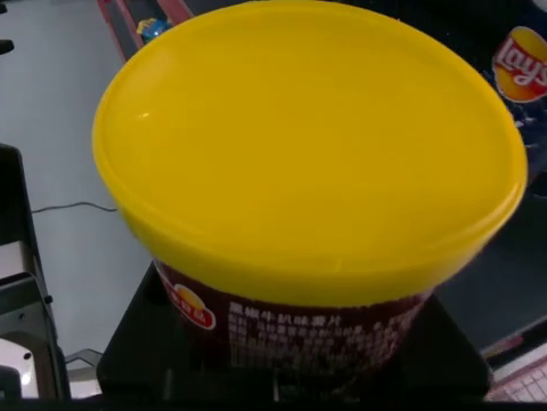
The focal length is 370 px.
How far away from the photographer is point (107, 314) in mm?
1257

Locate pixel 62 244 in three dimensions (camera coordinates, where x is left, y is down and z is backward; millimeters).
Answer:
(835, 156, -1415)

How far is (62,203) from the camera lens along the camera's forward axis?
1.511m

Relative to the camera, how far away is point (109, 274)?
1.340 m

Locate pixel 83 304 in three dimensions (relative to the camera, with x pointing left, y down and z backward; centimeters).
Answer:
(67.4, 35.1, -127.8)

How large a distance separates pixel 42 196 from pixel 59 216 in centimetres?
14.0

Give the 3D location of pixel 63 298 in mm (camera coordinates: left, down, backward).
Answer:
(758, 335, -1290)

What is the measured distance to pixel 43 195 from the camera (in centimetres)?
153.8

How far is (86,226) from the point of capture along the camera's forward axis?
1.461 m

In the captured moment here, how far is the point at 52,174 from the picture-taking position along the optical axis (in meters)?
1.607

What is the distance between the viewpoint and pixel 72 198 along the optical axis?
5.009ft

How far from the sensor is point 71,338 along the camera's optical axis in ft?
3.982

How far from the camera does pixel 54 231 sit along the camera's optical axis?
4.757 ft
